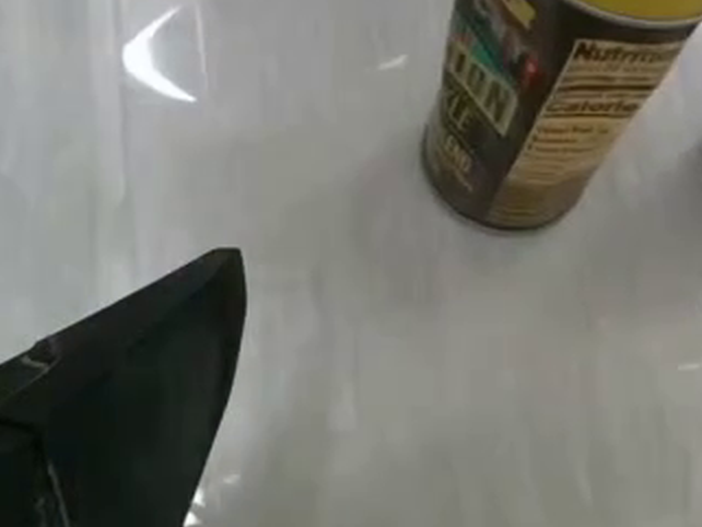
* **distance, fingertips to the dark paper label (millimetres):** 44
